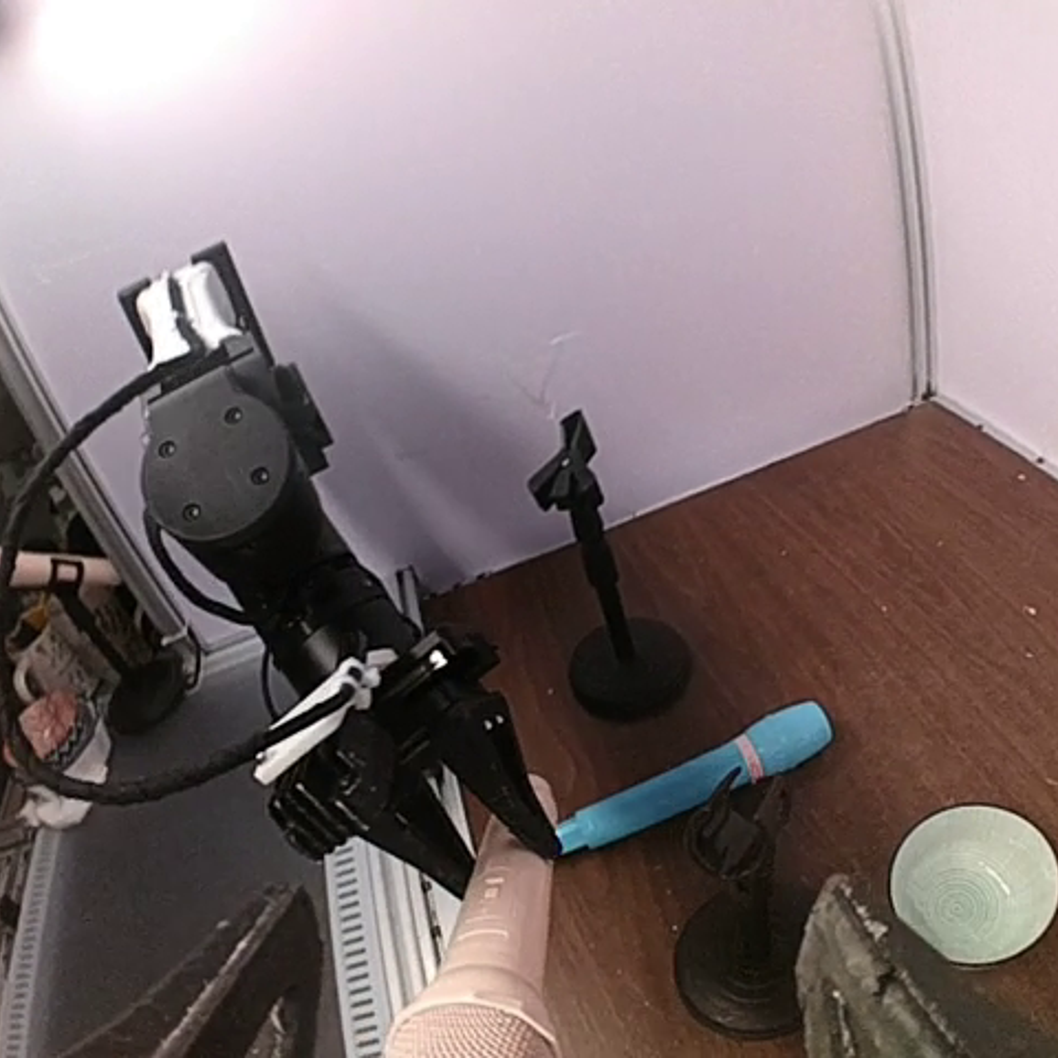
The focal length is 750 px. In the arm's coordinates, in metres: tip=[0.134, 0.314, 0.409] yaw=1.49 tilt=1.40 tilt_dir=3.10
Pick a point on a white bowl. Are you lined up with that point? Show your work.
White bowl: at (973, 882)
Going straight down, the gripper lands: below the picture
Error right in the picture: about 0.193 m
Error up in the picture: about 0.151 m
Picture right, in the arm's axes = (cos(yaw), sin(yaw)) = (cos(1.49), sin(1.49)) = (0.081, 0.997)
Picture up, in the arm's axes = (-sin(yaw), cos(yaw)) = (-0.997, 0.081)
Move = error right * picture right + error up * picture up = 0.193 * (0.081, 0.997) + 0.151 * (-0.997, 0.081) = (-0.135, 0.205) m
Target = tip + move = (0.134, 0.314) + (-0.135, 0.205) = (-0.001, 0.519) m
Length of the move = sqrt((-0.135)^2 + 0.205^2) = 0.245 m
Lined up (within 0.02 m)? 0.245 >= 0.02, so no
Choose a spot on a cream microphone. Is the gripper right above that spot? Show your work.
Cream microphone: at (483, 1003)
Going straight down, the gripper lands: below the picture
Error right in the picture: about -0.043 m
Error up in the picture: about 0.027 m
Picture right, in the arm's axes = (cos(yaw), sin(yaw)) = (cos(1.49), sin(1.49)) = (0.081, 0.997)
Picture up, in the arm's axes = (-sin(yaw), cos(yaw)) = (-0.997, 0.081)
Move = error right * picture right + error up * picture up = -0.043 * (0.081, 0.997) + 0.027 * (-0.997, 0.081) = (-0.030, -0.041) m
Target = tip + move = (0.134, 0.314) + (-0.030, -0.041) = (0.104, 0.273) m
Length of the move = sqrt((-0.030)^2 + (-0.041)^2) = 0.051 m
Lined up (within 0.02 m)? 0.051 >= 0.02, so no
